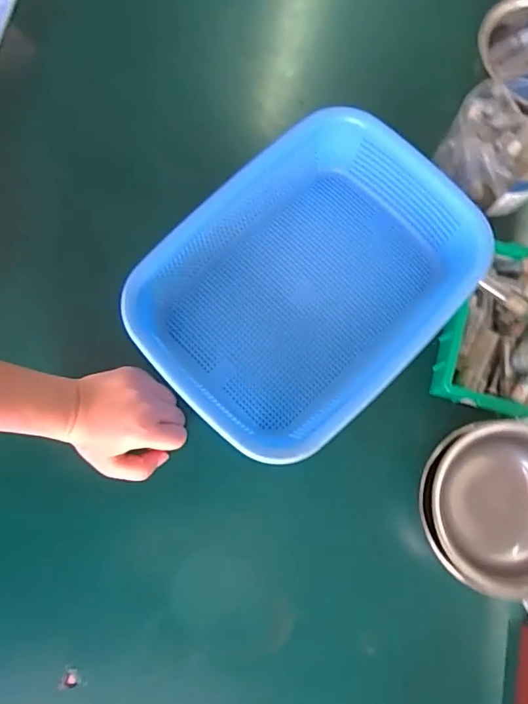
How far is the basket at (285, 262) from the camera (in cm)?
48.2
